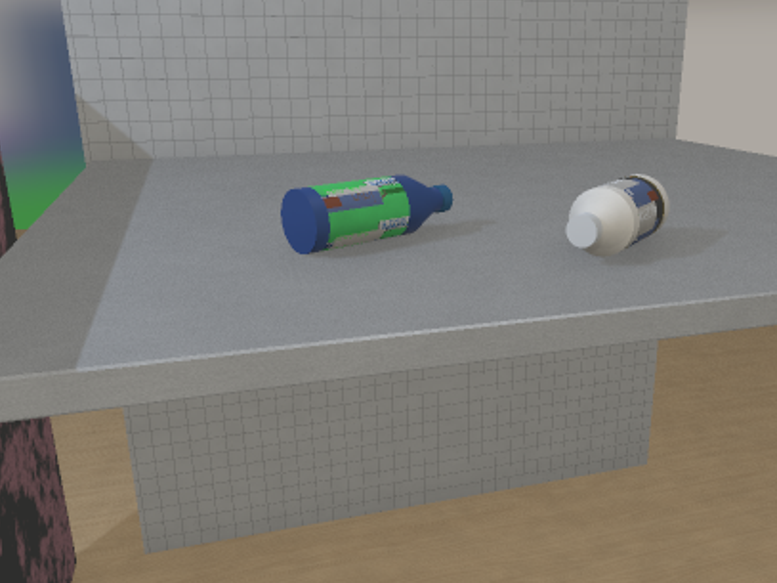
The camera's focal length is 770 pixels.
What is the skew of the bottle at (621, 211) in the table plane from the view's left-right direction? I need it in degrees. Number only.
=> 52
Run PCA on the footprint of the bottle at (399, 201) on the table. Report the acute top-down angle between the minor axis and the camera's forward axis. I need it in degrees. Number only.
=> 38
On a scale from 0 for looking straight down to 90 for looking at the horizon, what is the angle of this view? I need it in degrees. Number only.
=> 73
